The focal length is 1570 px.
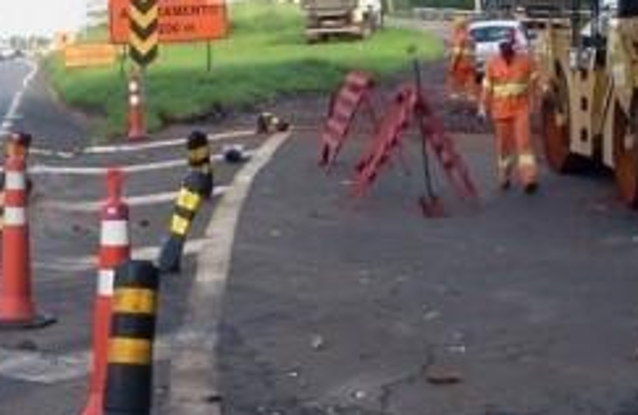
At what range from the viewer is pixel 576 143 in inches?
642

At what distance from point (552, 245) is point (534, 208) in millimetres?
2428

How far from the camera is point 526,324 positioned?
931 cm

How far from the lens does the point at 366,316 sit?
31.8 ft

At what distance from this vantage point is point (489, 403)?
7.48 metres

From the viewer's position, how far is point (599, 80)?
15.5 m

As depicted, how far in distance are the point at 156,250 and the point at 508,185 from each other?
5362 millimetres

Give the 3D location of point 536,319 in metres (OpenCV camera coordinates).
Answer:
(1.31, 0.67, 9.45)

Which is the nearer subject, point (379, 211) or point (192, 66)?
point (379, 211)

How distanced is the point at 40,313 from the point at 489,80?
7.54 m

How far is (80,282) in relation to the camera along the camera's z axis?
11.1 meters

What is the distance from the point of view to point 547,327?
921cm

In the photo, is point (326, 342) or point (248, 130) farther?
point (248, 130)

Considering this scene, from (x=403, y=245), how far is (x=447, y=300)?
2396 mm

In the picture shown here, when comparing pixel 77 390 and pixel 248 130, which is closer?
pixel 77 390

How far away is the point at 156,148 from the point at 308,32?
106ft

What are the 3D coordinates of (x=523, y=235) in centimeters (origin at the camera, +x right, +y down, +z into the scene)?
(170, 23, 1303)

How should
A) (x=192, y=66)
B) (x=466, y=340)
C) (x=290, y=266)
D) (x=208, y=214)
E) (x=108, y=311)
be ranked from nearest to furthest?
(x=108, y=311) → (x=466, y=340) → (x=290, y=266) → (x=208, y=214) → (x=192, y=66)

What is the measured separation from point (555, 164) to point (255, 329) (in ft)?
30.6

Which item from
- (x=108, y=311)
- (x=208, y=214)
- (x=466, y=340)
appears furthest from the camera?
(x=208, y=214)

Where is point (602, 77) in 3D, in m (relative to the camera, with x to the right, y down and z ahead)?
(2.80, -1.28, 15.39)

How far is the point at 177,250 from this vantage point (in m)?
11.1

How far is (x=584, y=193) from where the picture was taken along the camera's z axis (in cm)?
1611
